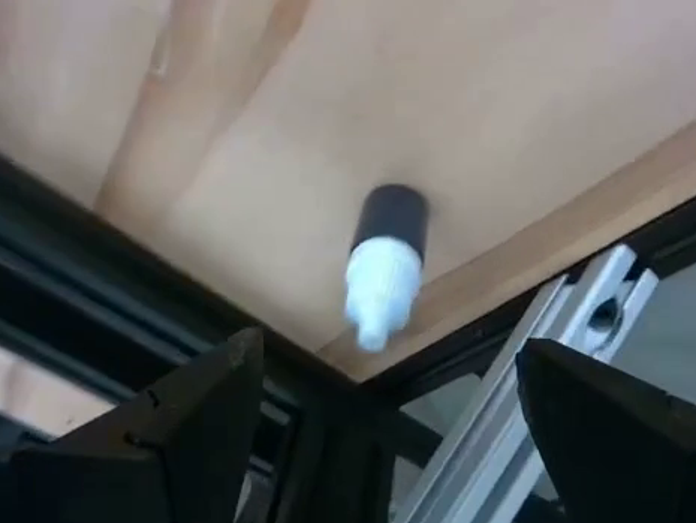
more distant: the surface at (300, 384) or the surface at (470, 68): the surface at (300, 384)
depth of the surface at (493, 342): 16 cm
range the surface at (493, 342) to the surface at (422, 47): 10 cm
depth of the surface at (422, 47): 11 cm
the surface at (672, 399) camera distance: 7 cm
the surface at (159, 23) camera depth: 11 cm
